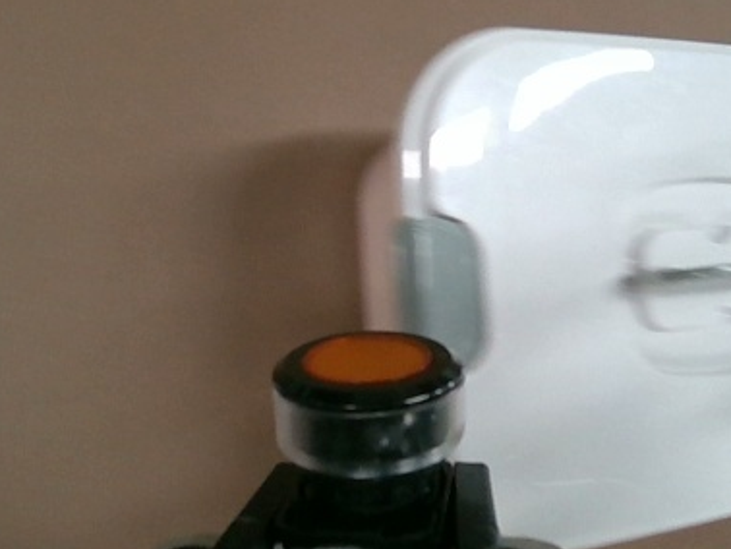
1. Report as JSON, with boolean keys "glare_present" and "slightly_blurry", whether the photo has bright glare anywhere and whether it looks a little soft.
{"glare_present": true, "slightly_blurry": true}
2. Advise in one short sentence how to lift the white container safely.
Support its body from both sides rather than lifting it by the lid.
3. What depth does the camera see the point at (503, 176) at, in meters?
0.321
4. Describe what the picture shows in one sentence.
A small round object with an orange top, black rim and clear band sits at the black gripper, in front of a glossy white lidded container with a grey latch on a brown surface.
